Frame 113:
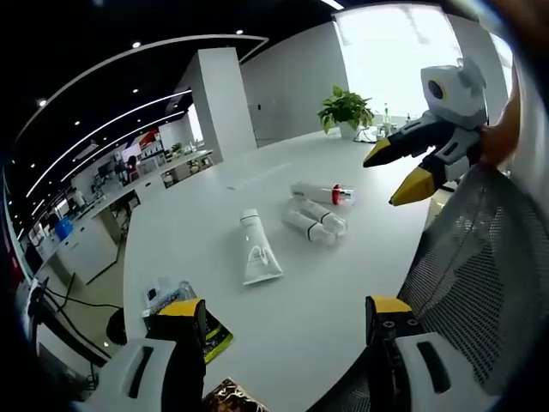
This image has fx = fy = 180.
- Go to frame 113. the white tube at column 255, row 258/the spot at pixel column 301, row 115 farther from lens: The spot at pixel column 301, row 115
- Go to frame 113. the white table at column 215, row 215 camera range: 0.48 m
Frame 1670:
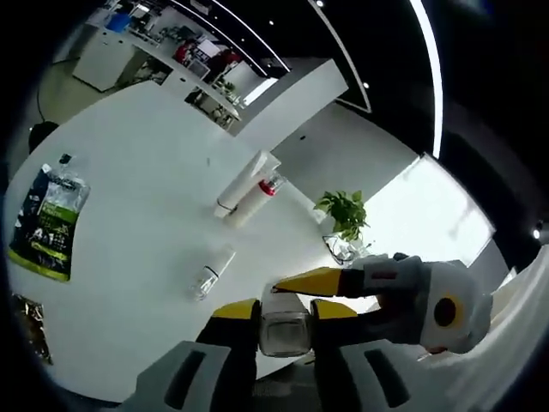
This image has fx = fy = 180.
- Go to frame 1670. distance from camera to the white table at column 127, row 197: 0.21 m
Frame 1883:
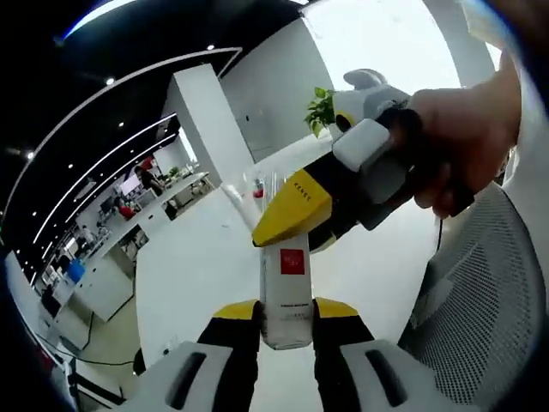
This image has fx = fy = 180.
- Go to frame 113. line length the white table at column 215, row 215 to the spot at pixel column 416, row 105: 2.47 m
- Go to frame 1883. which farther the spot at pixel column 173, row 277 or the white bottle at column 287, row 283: The spot at pixel column 173, row 277
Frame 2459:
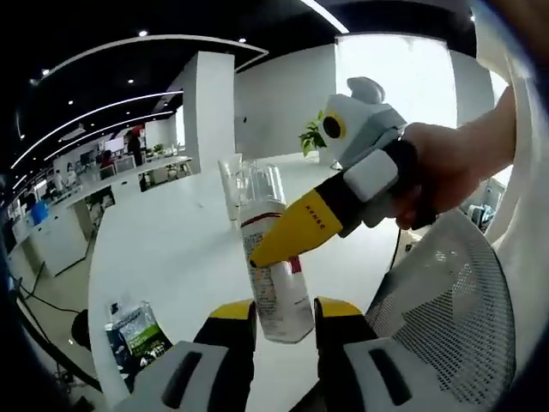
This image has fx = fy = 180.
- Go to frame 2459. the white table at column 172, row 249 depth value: 0.37 m
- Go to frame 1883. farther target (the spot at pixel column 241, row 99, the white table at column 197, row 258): The spot at pixel column 241, row 99
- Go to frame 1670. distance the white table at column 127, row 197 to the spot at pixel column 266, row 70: 6.00 m
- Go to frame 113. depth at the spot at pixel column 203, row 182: 0.80 m
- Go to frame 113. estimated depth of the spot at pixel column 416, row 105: 1.44 m
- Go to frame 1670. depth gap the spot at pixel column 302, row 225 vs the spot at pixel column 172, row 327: 0.75 m
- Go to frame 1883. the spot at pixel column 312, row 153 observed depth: 1.00 m
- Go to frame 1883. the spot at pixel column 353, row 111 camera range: 0.13 m
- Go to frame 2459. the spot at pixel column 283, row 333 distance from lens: 0.09 m
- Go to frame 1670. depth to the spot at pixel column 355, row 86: 2.45 m
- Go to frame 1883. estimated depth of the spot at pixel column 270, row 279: 0.10 m
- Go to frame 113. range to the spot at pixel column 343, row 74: 1.89 m
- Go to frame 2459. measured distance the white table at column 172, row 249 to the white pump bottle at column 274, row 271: 0.38 m
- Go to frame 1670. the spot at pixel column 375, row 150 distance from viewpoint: 2.61 m
